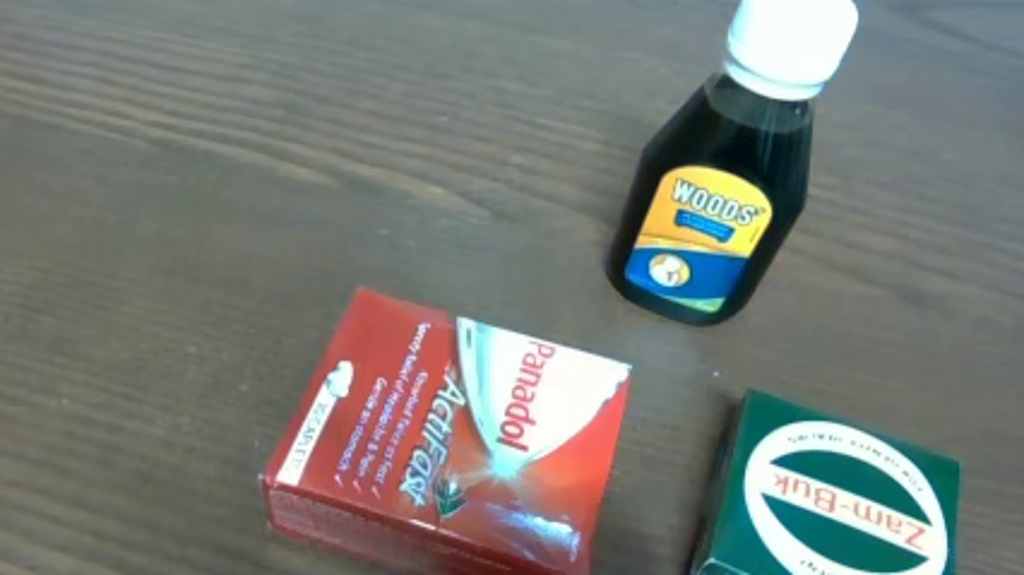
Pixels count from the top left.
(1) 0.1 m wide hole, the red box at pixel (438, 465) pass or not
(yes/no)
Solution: Yes.
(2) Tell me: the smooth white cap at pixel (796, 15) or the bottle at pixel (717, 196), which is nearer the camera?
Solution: The smooth white cap.
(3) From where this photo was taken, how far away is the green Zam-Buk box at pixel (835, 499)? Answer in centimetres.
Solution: ~21.5 cm.
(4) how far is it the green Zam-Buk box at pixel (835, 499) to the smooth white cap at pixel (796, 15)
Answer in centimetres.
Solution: ~13.0 cm.
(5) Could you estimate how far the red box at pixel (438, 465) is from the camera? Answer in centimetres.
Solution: ~20.4 cm.
